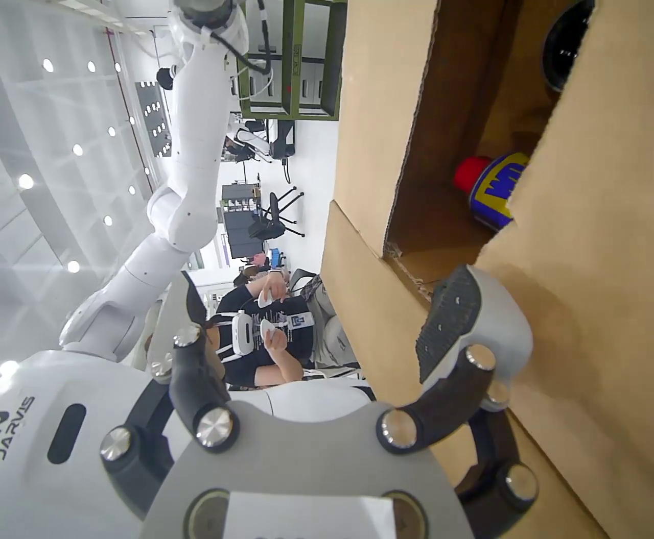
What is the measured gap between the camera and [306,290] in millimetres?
1155

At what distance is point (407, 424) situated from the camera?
0.184 feet

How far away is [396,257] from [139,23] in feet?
25.17

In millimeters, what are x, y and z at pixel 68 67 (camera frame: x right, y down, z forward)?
(-4511, -3478, 3790)

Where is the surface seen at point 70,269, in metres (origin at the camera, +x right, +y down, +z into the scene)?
(-4.365, 0.149, 4.001)

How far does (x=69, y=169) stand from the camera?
3.97 m

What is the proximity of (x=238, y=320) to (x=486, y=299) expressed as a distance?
100.6cm

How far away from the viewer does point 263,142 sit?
3.21 meters

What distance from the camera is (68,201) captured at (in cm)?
395.0

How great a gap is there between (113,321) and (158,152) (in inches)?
276.10

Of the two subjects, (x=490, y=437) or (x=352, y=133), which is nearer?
(x=490, y=437)

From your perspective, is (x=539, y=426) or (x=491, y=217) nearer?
(x=539, y=426)

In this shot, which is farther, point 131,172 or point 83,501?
point 131,172

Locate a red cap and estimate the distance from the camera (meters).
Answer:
[469,172], 0.221 meters

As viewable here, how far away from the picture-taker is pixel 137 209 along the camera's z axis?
5576mm

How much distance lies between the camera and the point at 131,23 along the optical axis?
4.51 meters

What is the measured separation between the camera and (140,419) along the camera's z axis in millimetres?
68

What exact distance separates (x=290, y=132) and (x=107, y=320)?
3.29 metres
